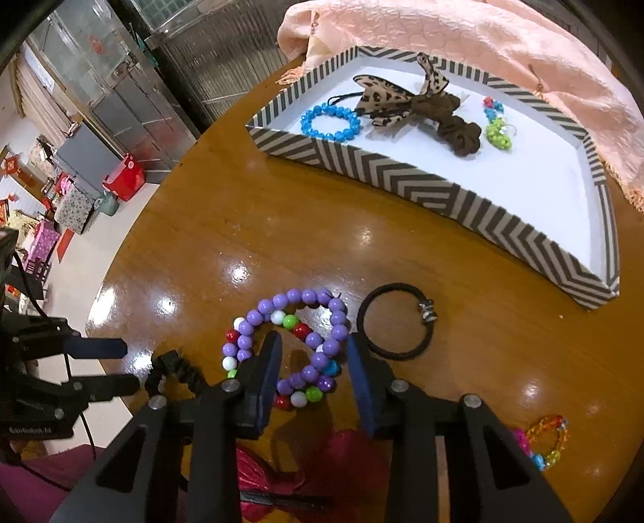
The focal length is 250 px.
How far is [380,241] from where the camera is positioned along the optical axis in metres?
0.157

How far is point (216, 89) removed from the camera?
0.825 metres

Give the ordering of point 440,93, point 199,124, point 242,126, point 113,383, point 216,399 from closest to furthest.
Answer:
point 216,399 → point 113,383 → point 440,93 → point 242,126 → point 199,124

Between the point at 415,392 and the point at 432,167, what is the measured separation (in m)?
0.167

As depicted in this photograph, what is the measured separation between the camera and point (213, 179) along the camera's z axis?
232 millimetres

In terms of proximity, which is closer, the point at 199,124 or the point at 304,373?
the point at 304,373

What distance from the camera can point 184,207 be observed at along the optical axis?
228 mm

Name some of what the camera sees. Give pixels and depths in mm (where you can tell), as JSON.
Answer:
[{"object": "brown scrunchie", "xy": [459, 131], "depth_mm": 151}, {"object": "red bow", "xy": [322, 471], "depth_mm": 102}, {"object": "peach cloth", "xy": [462, 36]}, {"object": "small orange bead ring", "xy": [549, 436]}, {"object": "purple bead bracelet", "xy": [296, 345]}, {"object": "striped tray", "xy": [402, 181], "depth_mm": 144}]

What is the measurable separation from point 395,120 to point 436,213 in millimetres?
92

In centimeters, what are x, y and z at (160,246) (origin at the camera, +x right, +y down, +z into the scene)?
(-15.3, -2.9, 21.7)

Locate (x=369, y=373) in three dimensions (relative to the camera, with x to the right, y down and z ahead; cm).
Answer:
(2.2, 3.8, 8.7)

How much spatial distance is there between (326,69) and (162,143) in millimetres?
1706

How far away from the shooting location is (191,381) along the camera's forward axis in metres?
0.144

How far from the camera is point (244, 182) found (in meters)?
0.215

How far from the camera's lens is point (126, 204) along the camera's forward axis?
1.911 metres

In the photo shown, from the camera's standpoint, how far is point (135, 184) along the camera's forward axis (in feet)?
6.140

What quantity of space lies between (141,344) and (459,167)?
1.027 ft

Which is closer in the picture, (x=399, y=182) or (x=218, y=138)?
(x=399, y=182)
